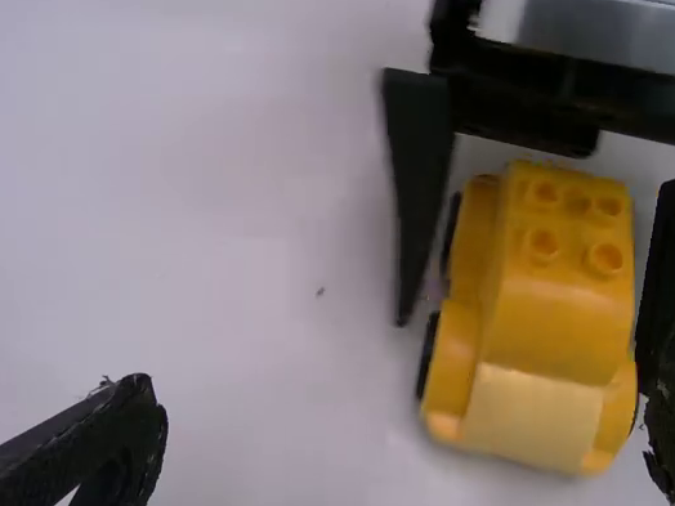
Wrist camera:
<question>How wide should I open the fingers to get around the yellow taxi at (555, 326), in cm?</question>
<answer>Close to 5 centimeters.</answer>
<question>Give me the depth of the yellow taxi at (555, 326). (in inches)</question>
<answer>Roughly 5 inches from the viewpoint.</answer>
